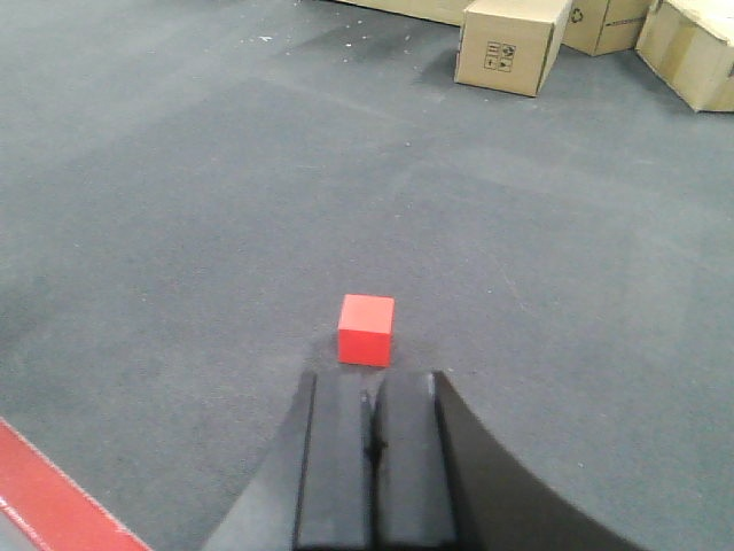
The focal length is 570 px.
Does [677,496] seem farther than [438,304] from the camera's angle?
No

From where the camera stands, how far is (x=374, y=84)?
2.507 ft

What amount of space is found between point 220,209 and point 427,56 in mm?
460

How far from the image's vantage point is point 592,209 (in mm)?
551

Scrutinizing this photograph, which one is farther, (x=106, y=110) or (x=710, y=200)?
(x=106, y=110)

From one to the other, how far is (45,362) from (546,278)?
0.379 m

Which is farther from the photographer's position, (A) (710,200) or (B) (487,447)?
(A) (710,200)

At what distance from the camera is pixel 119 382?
1.235ft

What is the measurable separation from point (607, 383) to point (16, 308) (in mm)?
428

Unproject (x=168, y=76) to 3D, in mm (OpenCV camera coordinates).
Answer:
(-268, -242, 766)

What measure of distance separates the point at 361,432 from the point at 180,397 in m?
0.302

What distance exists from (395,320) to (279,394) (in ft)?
0.344

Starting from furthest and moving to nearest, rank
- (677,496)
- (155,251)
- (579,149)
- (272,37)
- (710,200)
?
(272,37) > (579,149) > (710,200) > (155,251) > (677,496)

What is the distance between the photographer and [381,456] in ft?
0.314

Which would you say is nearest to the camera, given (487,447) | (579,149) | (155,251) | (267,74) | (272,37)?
(487,447)

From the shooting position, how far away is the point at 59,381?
0.376 metres

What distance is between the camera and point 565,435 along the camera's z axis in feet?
1.161

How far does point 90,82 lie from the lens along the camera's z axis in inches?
29.23

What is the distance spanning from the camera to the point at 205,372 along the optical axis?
0.384m

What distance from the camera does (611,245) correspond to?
50.7 cm

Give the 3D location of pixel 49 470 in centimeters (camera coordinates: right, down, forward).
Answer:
(-18.1, 12.2, 32.5)

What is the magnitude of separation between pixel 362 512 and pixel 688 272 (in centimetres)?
48.2

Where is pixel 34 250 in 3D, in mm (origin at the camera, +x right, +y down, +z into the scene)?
(-279, -5, 479)
